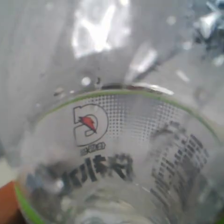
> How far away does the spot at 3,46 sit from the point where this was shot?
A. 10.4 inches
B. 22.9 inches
B
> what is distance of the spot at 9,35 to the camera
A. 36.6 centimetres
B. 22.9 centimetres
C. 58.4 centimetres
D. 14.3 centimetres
C
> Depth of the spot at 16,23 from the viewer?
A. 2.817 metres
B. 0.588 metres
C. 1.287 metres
B
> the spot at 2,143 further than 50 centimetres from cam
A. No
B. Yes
B
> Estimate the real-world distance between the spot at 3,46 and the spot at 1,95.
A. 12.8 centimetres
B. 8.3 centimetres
A
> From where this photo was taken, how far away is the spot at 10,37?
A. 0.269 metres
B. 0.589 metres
B
